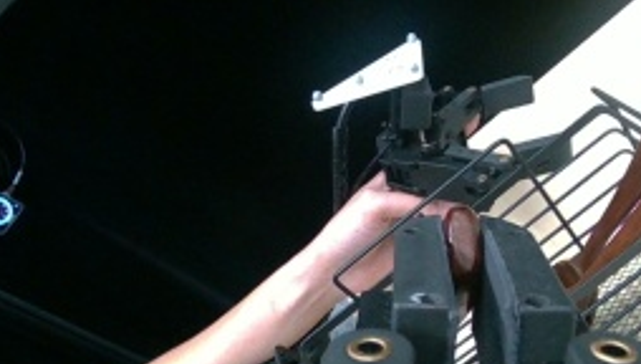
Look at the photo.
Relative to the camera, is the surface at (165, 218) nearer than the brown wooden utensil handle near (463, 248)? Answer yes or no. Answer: No.
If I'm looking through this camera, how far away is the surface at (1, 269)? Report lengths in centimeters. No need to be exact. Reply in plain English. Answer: The camera is separated from the surface at (1, 269) by 115 centimeters.
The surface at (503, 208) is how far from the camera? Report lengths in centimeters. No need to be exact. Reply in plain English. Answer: The estimated depth of the surface at (503, 208) from the camera is 43 centimeters.
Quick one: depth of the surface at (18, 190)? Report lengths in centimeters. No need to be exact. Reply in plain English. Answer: Along the camera's viewing axis, the surface at (18, 190) is 119 centimeters out.
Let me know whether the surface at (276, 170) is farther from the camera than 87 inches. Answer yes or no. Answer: No.
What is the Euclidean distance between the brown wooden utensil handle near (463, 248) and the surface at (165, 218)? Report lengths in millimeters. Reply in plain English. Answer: The distance separating the brown wooden utensil handle near (463, 248) and the surface at (165, 218) is roughly 1251 millimeters.
